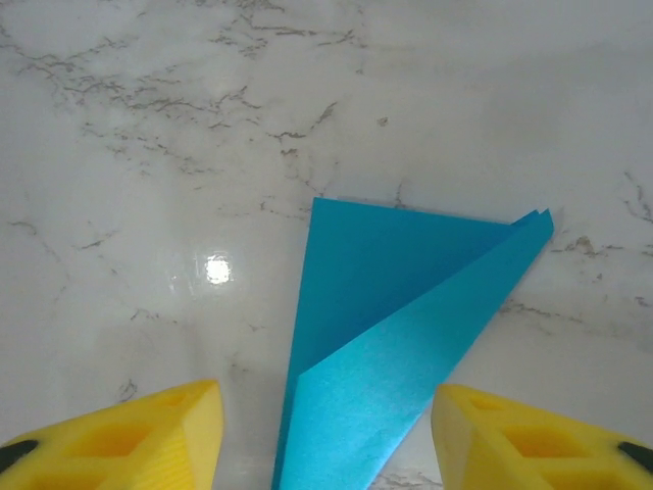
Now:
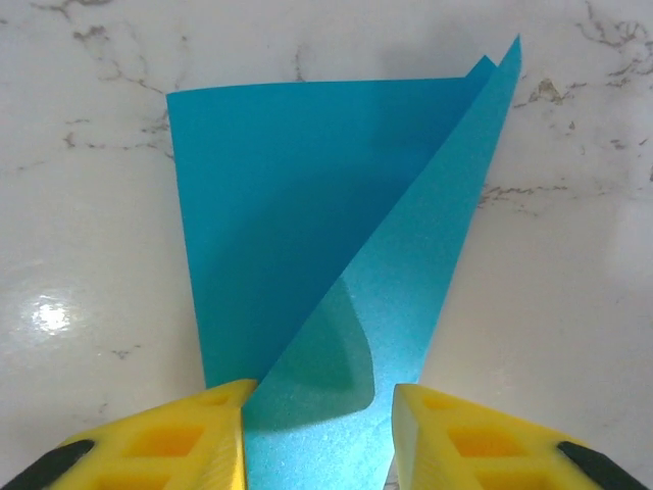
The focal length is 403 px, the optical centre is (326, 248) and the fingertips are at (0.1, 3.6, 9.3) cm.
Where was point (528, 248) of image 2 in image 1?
[535, 355]
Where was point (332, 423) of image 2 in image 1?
[350, 414]
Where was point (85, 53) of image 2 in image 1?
[282, 162]
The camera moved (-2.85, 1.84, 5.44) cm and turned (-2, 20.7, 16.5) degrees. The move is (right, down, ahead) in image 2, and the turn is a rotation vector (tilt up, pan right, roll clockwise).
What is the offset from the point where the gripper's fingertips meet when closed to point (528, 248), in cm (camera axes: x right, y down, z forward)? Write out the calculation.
Match in image 1: (535, 355)
Lens distortion: small
With the camera's turn undone = (535, 355) rotated by (2, -20.7, -16.5) degrees = (391, 292)
Disparity in x = 391 - 528 = -137 px
Pixels from centre = 391 - 326 = 65 px
Depth = (focal length * move right - pixels from centre * move ahead) / disparity = (403 * (-2.85) - 65 * 5.44) / (-137) = (-1148.55 - 353.6) / (-137) = -1502.15 / (-137) = 11.0 cm
Right of the camera = (x - centre x) * depth / focal length = (528 - 326) * 11.0 / 403 = 5.5 cm
Down from the camera = (y - centre y) * depth / focal length = (248 - 248) * 11.0 / 403 = 0.0 cm
From the fingertips = (right, down, depth) - fingertips = (5.5, 0.0, 11.0) - (0.1, 3.6, 9.3) = (5.4, -3.6, 1.7) cm
Is that point where the fingertips would close? no
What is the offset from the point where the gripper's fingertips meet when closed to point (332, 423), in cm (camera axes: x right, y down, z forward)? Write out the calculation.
Match in image 1: (350, 414)
Lens distortion: small
With the camera's turn undone = (350, 414) rotated by (2, -20.7, -16.5) degrees = (249, 409)
Disparity in x = 249 - 332 = -83 px
Pixels from centre = 249 - 326 = -77 px
Depth = (focal length * move right - pixels from centre * move ahead) / disparity = (403 * (-2.85) - (-77) * 5.44) / (-83) = (-1148.55 - (-418.88)) / (-83) = -729.67 / (-83) = 8.8 cm
Right of the camera = (x - centre x) * depth / focal length = (332 - 326) * 8.8 / 403 = 0.1 cm
Down from the camera = (y - centre y) * depth / focal length = (423 - 248) * 8.8 / 403 = 3.8 cm
From the fingertips = (right, down, depth) - fingertips = (0.1, 3.8, 8.8) - (0.1, 3.6, 9.3) = (0.0, 0.2, -0.5) cm
Is that point where the fingertips would close? yes
